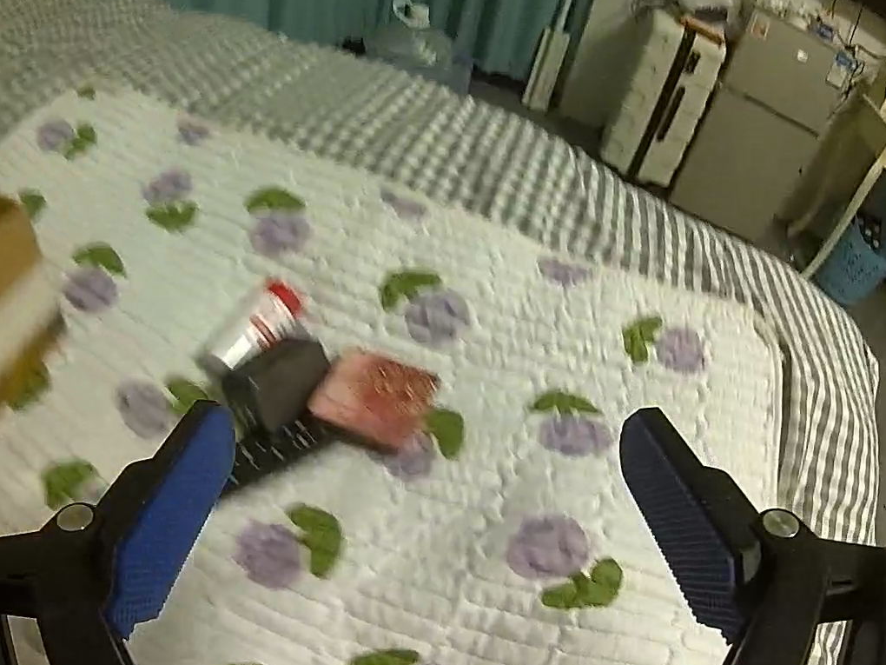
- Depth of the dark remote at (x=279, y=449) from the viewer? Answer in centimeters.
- I'd say 30.9 cm.
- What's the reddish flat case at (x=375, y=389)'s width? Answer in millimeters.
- Close to 71 mm.
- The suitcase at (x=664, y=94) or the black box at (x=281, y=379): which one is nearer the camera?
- That's the black box.
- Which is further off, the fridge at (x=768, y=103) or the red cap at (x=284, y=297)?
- The fridge, by depth.
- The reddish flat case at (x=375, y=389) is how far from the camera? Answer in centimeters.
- 34.3 cm from the camera.
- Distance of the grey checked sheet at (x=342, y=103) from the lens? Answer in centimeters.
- Somewhere near 52.4 cm.
